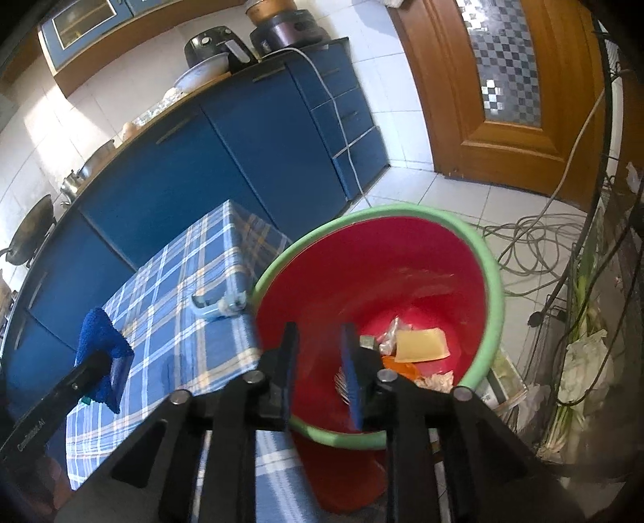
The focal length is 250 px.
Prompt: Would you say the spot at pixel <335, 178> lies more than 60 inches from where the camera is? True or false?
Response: false

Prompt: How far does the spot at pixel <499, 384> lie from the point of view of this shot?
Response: 11.1 inches

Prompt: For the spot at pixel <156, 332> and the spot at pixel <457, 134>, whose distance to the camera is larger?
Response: the spot at pixel <457, 134>

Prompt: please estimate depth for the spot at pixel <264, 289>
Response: 10.8 inches

